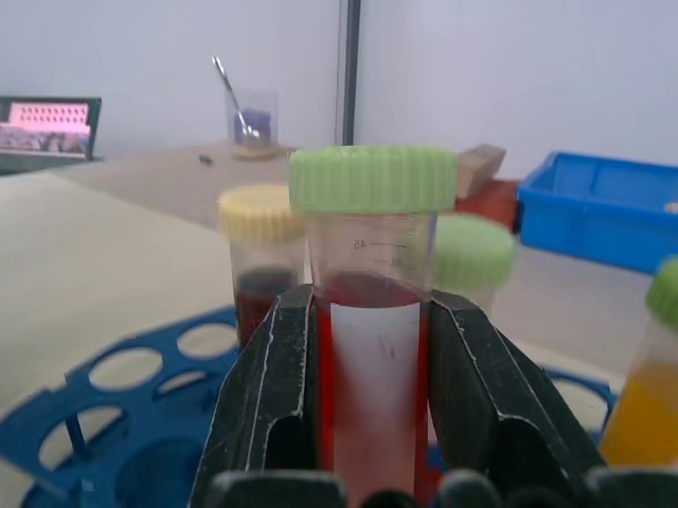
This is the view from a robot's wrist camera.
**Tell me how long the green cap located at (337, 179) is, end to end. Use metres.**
I'd guess 0.029 m.

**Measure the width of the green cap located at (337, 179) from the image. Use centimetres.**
I'd say 1.1 cm.

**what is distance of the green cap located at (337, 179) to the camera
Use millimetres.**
Roughly 70 mm from the viewpoint.

